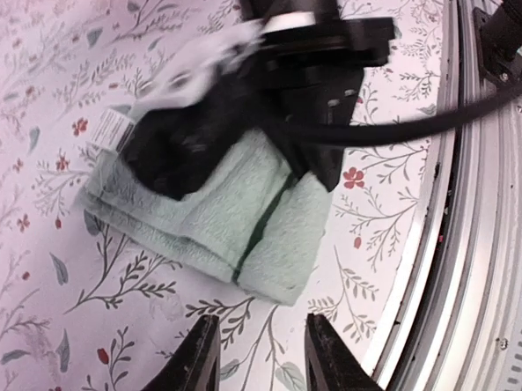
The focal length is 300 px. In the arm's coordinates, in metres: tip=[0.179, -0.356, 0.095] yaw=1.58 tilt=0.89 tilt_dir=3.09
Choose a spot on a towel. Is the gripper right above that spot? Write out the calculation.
Towel: pixel (248, 230)
Spot straight below the gripper: (251, 318)
Gap right in the image ≈ -0.004 m
Gap up in the image ≈ 0.052 m
Image right, in the arm's axes = (cos(yaw), sin(yaw)) = (cos(1.58), sin(1.58)) = (-0.009, 1.000)
Image up, in the arm's axes = (-sin(yaw), cos(yaw)) = (-1.000, -0.009)
Move = gap right * image right + gap up * image up = -0.004 * (-0.009, 1.000) + 0.052 * (-1.000, -0.009) = (-0.052, -0.004) m
Goal = tip + move = (0.179, -0.356) + (-0.052, -0.004) = (0.127, -0.360) m
Distance to move = sqrt((-0.052)^2 + (-0.004)^2) = 0.052 m
Lined up (within 0.02 m)? 0.052 >= 0.02, so no
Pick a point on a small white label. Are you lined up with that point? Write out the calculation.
Small white label: pixel (113, 130)
Spot straight below the gripper: (251, 318)
Gap right in the image ≈ -0.116 m
Gap up in the image ≈ 0.133 m
Image right, in the arm's axes = (cos(yaw), sin(yaw)) = (cos(1.58), sin(1.58)) = (-0.009, 1.000)
Image up, in the arm's axes = (-sin(yaw), cos(yaw)) = (-1.000, -0.009)
Move = gap right * image right + gap up * image up = -0.116 * (-0.009, 1.000) + 0.133 * (-1.000, -0.009) = (-0.132, -0.117) m
Goal = tip + move = (0.179, -0.356) + (-0.132, -0.117) = (0.047, -0.473) m
Distance to move = sqrt((-0.132)^2 + (-0.117)^2) = 0.176 m
Lined up (within 0.02 m)? 0.176 >= 0.02, so no
